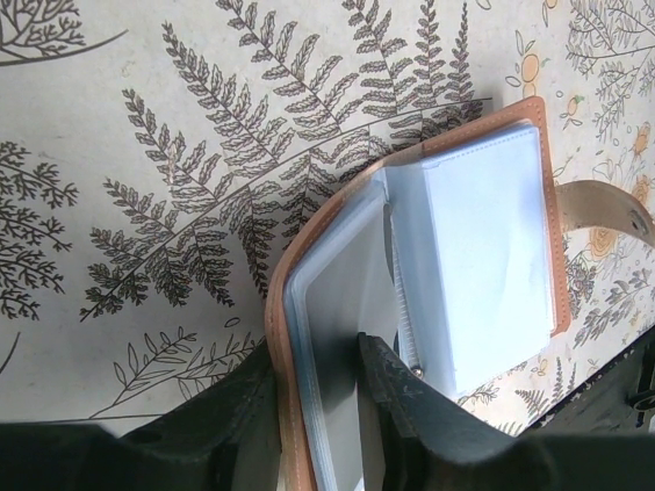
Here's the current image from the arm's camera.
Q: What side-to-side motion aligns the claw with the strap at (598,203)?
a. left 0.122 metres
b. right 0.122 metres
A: b. right 0.122 metres
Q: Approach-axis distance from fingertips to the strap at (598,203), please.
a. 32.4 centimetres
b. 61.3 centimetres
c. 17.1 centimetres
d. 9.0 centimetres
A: d. 9.0 centimetres
